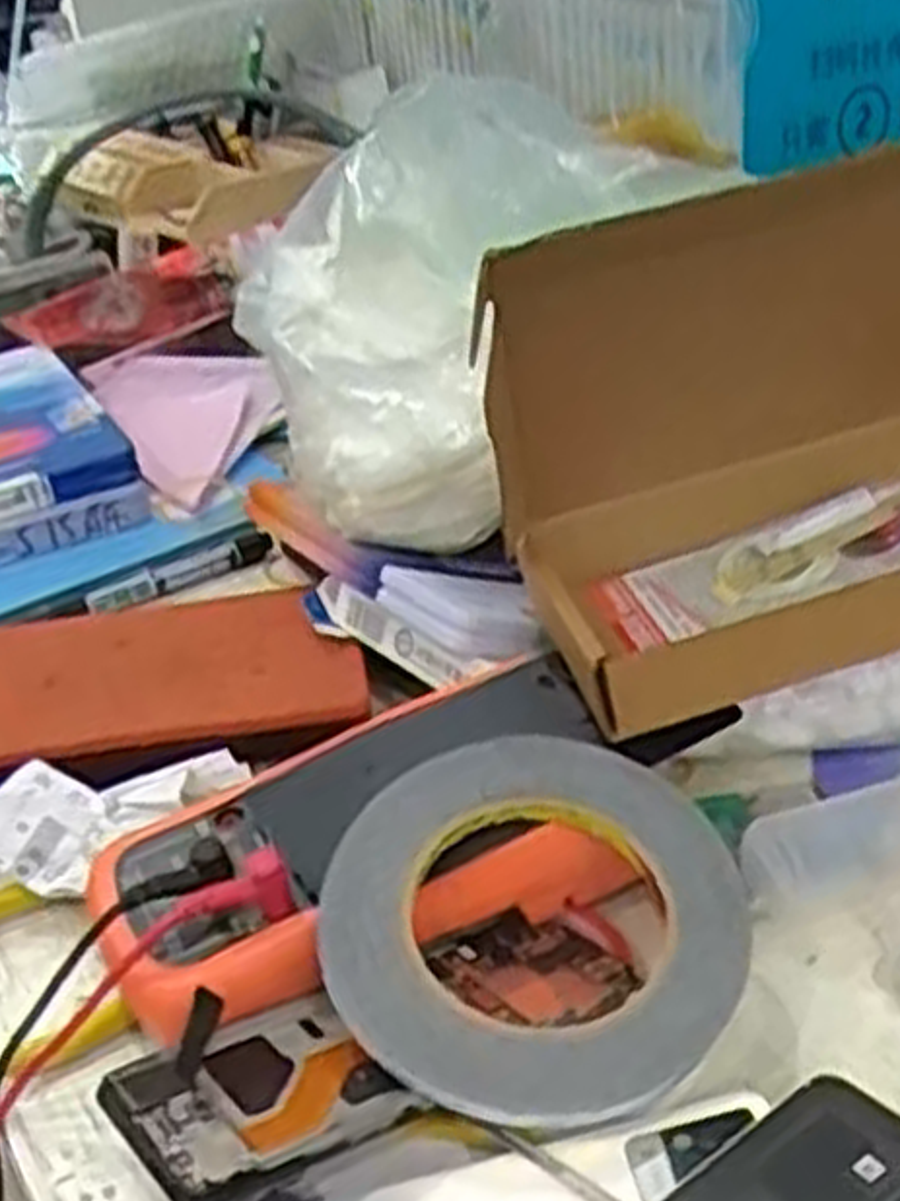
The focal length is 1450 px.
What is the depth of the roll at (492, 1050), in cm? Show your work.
Edges: (315, 933), (752, 933)
Physical size: about 13.1 cm
Size in pixels = 752 - 315 = 437 px
Distance = focal length * physical size / size in pixels = 1450 * 13.1 / 437 = 43.5 cm
